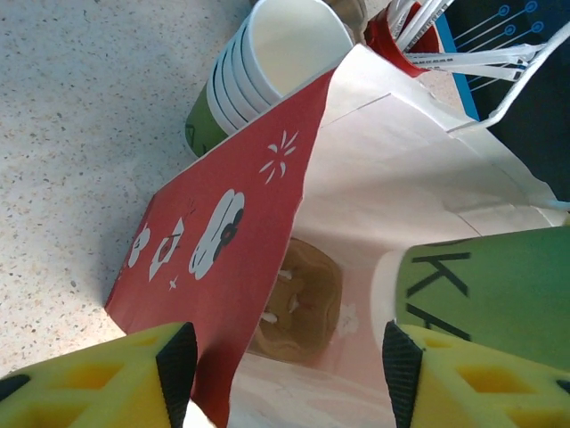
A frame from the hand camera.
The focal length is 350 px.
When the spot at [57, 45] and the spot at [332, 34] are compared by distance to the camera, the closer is the spot at [332, 34].
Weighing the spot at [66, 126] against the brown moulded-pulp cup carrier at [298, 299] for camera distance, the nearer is the spot at [66, 126].
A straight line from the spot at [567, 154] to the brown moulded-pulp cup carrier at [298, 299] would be 23.6 inches long.
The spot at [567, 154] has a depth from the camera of 24.7 inches.
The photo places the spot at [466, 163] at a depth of 6.5 inches.
